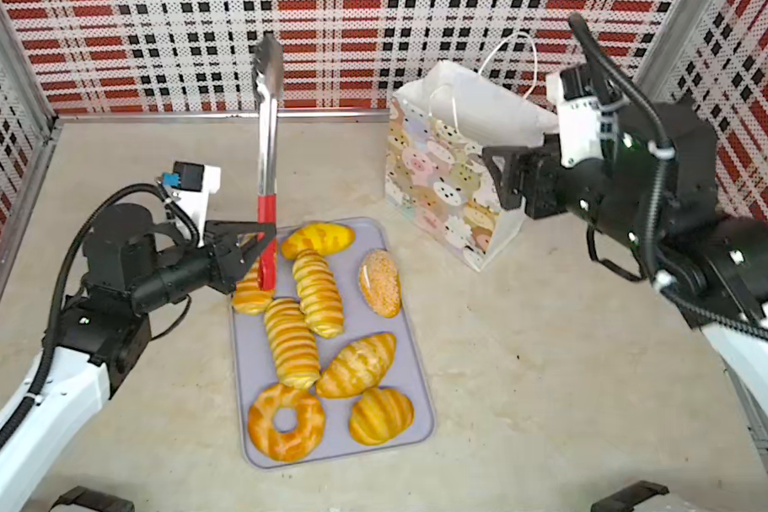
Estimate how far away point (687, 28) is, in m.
1.06
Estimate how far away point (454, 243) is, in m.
1.00
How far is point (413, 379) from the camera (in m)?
0.89
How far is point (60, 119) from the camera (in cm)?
126.3
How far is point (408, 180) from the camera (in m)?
0.99
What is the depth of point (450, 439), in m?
0.85
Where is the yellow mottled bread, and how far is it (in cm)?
(320, 236), 100.8 cm
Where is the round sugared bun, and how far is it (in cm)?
(379, 279), 94.1 cm
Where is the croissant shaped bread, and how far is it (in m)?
(363, 363), 0.861 m
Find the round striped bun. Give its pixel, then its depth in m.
(378, 418), 0.818 m
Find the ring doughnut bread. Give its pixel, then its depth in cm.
(308, 431), 82.4 cm
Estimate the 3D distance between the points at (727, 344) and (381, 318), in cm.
54.4
